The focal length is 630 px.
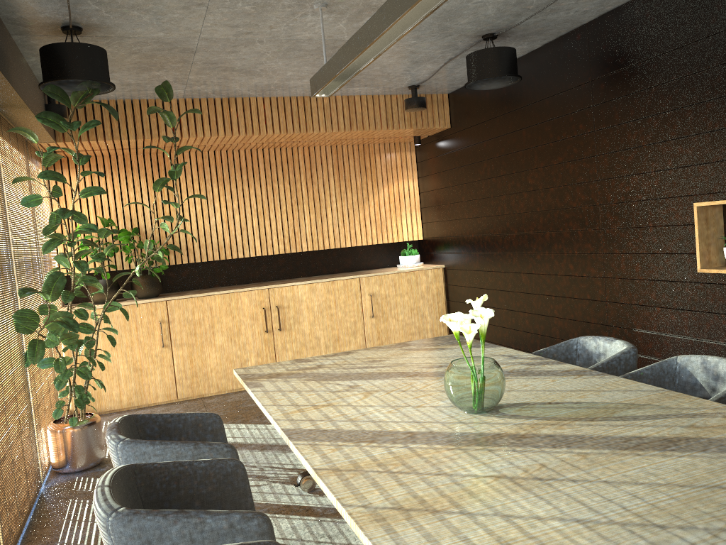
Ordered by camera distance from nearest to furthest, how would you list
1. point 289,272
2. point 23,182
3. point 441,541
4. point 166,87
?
point 441,541 → point 166,87 → point 23,182 → point 289,272

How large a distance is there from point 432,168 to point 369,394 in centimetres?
571

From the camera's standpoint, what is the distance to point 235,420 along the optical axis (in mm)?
6576

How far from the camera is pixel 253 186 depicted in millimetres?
8414

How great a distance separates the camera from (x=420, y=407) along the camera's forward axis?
317cm

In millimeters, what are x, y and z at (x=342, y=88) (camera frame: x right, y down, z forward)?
(-232, -2116, 7232)

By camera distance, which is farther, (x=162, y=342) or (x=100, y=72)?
(x=162, y=342)

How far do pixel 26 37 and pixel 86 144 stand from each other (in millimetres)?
2282

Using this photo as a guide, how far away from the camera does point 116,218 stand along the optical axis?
805cm

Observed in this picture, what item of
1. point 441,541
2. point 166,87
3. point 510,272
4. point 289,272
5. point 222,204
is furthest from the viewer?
point 289,272

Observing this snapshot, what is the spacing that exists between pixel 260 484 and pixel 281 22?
3538mm

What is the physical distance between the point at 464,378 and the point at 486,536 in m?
1.13

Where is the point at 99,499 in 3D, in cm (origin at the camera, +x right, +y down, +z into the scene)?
(-98, 85, 235)

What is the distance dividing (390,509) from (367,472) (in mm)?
340

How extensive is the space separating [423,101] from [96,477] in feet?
17.1

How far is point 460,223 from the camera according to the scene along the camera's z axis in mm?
8151

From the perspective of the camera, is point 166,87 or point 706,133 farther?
point 166,87

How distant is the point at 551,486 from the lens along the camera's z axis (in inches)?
83.1

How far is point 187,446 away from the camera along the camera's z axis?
314cm

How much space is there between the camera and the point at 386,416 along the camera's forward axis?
308 centimetres

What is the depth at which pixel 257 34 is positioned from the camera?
5.07 m

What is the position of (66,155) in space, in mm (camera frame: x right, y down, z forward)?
(-3501, -1388, 7437)

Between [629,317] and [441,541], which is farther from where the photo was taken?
[629,317]
